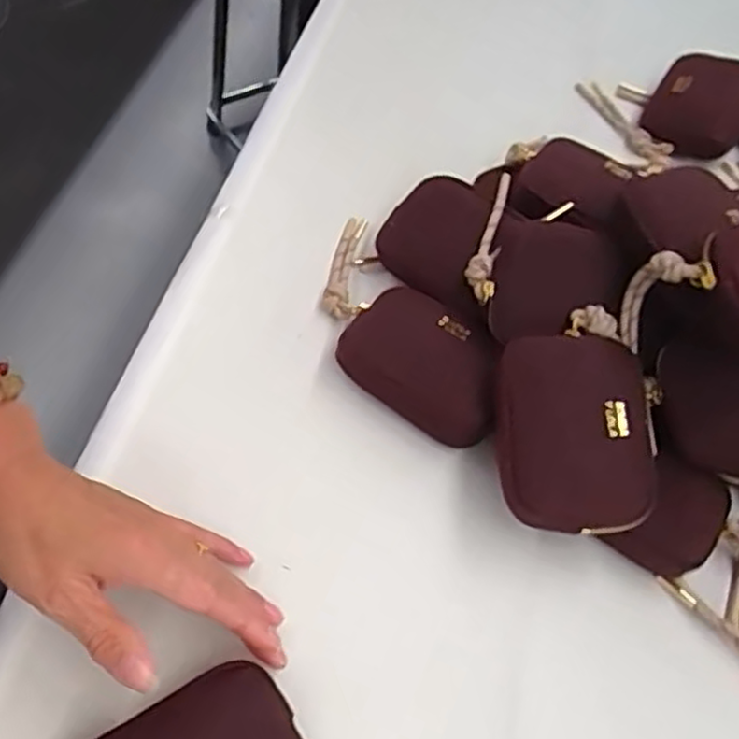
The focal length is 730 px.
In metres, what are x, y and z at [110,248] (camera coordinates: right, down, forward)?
(-0.621, -0.287, 1.761)

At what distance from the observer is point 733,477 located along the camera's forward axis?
1.417 ft

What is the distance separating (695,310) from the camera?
0.409 metres

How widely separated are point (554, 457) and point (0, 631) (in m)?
0.298

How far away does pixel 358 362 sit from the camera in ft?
1.474

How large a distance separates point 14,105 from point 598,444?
1723 millimetres

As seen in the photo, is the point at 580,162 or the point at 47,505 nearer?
the point at 47,505

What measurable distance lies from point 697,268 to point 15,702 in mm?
409

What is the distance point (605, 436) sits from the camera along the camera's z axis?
0.393m

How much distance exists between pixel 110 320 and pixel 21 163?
406 mm

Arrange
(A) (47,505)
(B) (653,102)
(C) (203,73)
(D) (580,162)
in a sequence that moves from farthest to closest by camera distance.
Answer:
(C) (203,73) > (B) (653,102) > (D) (580,162) > (A) (47,505)

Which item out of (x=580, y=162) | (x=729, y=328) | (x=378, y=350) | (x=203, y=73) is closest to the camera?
(x=729, y=328)

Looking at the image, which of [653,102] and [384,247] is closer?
[384,247]

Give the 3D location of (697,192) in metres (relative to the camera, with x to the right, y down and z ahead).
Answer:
(0.198, -0.106, 0.446)

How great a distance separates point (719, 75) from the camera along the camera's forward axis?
2.076ft

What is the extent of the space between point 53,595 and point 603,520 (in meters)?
0.269

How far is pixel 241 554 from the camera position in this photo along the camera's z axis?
382 mm

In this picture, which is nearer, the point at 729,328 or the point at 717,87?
the point at 729,328

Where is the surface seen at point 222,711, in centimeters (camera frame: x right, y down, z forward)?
(-6.5, 15.1, 31.1)

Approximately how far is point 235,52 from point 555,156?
159.9 centimetres

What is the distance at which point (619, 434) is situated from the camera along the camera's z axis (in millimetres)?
392

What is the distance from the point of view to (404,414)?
0.442m

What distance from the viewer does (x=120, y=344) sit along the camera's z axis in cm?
179.6
